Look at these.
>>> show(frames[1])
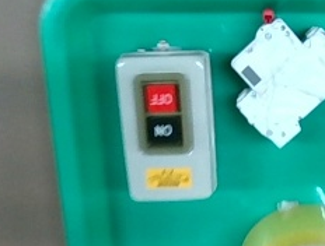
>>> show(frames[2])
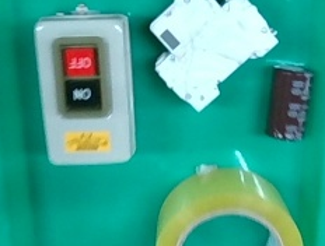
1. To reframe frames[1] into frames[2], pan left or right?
Right.
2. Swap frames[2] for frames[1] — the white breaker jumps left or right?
Right.
